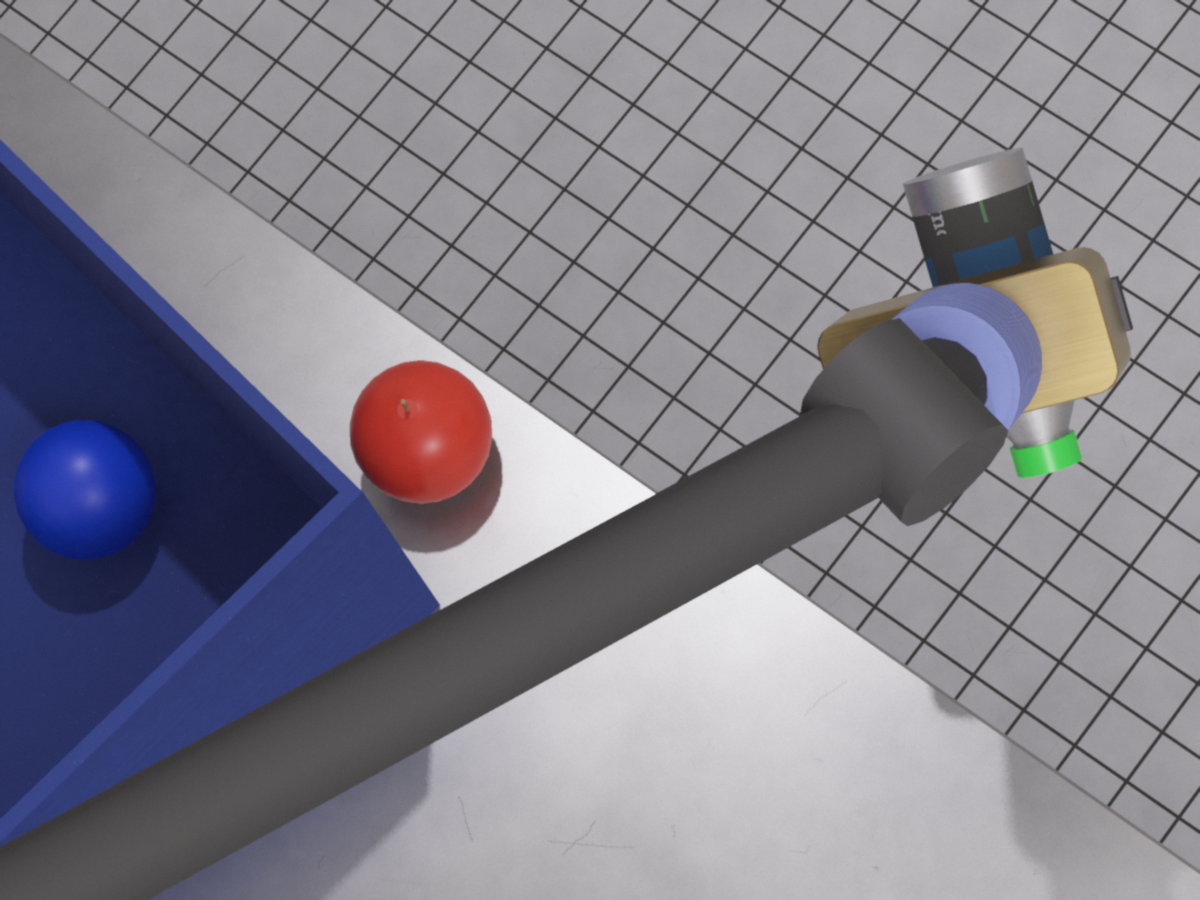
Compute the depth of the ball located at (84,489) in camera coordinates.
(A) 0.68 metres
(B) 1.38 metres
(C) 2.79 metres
(B)
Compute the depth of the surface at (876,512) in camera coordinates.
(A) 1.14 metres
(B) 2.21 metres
(B)
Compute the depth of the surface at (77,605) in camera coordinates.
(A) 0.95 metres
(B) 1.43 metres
(B)
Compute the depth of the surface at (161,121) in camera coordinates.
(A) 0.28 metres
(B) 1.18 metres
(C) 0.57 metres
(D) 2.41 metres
(D)
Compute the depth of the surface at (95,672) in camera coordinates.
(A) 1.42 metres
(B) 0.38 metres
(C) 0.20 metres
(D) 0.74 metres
(A)
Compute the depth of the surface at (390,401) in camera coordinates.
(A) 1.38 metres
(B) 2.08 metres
(A)
